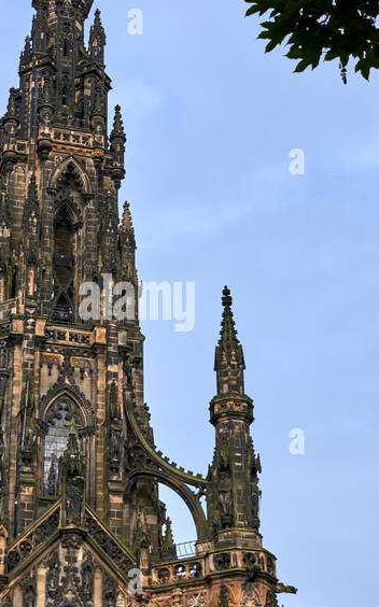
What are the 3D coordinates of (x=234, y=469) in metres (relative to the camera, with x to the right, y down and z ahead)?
(1.24, 4.64, 32.74)

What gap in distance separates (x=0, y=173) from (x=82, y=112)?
4.01m

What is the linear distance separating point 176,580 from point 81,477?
418cm

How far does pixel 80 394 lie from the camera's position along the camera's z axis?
37974 mm

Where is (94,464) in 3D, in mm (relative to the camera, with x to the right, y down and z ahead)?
(-3010, 5078, 36845)

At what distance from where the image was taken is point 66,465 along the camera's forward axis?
3414 centimetres

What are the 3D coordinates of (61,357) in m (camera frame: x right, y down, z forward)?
(-4.19, 1.79, 38.43)

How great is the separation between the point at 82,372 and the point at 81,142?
9.42 m

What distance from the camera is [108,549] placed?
110 ft

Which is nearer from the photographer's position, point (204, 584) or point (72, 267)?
point (204, 584)

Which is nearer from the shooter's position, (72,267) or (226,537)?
(226,537)

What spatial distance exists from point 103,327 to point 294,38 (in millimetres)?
32216

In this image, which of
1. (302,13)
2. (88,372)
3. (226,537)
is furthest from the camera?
(88,372)

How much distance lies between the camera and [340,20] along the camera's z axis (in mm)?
7018

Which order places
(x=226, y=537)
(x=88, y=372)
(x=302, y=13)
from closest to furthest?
(x=302, y=13), (x=226, y=537), (x=88, y=372)

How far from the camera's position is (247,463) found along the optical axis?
33.1 m

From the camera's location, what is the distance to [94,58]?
45787 millimetres

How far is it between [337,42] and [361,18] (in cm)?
19

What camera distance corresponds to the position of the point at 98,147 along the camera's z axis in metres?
43.2

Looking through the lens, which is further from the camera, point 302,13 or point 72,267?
point 72,267

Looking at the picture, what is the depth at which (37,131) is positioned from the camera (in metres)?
43.2

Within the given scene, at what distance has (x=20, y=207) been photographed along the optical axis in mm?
42045

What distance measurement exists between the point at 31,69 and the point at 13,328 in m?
12.5
